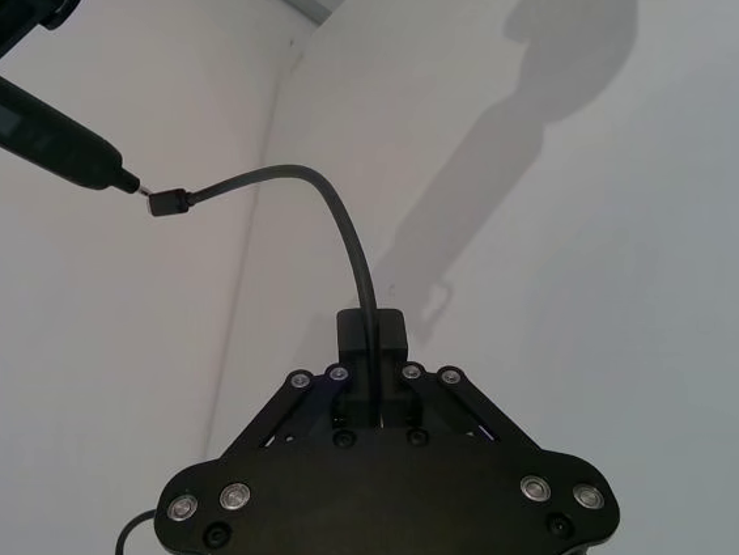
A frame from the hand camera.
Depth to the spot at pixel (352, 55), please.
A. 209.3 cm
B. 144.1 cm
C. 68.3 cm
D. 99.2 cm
C
